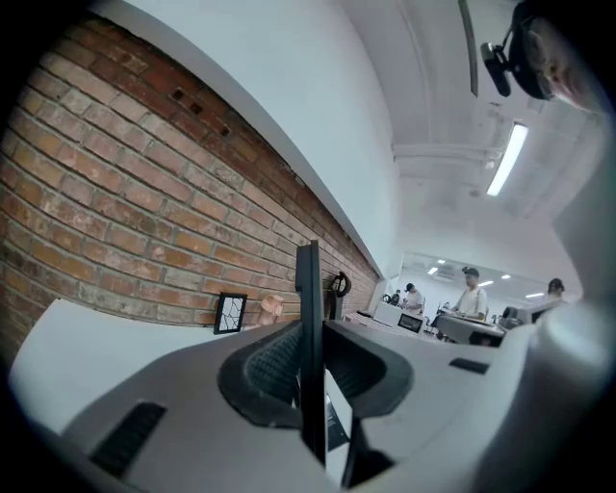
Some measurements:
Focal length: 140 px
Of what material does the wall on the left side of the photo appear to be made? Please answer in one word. Brick
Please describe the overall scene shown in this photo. The photo is a wide-angle view of an indoor room with a brick wall on the left and a white ceiling. A dark gripper is in the foreground over a light-coloured surface, with a small dark-framed item standing near the wall. Several people are visible in the background, and part of another person's face appears at the upper right.
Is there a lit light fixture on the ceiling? Yes, a bright elongated light is mounted on the ceiling.
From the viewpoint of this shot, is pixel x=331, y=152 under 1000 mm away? Yes
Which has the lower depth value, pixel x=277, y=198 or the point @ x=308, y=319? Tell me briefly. The point @ x=308, y=319 is the nearer one.
